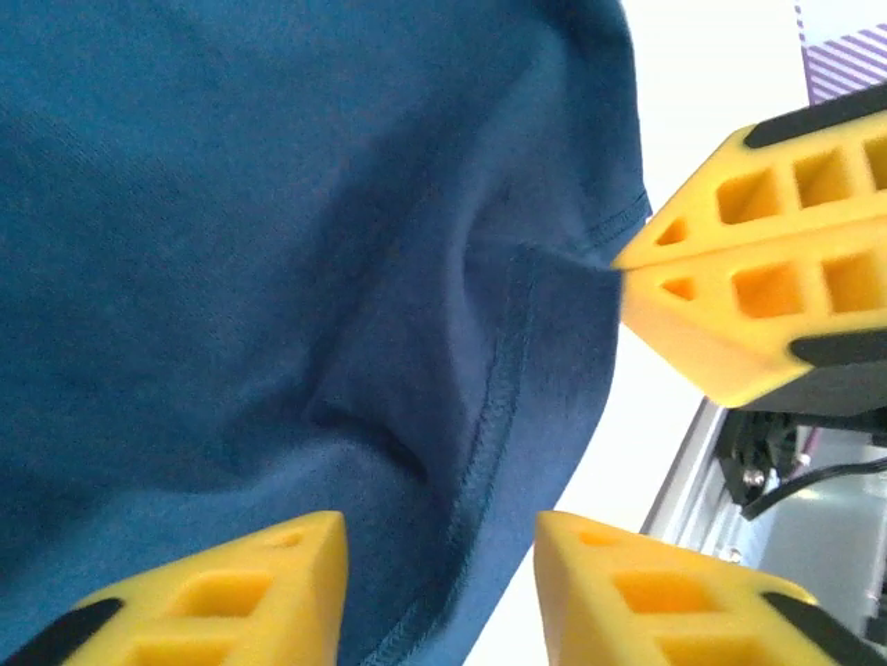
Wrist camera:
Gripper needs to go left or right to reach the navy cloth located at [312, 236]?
Left.
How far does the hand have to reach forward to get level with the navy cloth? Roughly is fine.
~68mm.
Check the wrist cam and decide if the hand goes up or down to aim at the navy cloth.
Up.
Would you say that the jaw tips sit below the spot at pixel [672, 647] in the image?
No.
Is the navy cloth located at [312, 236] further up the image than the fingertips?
Yes.
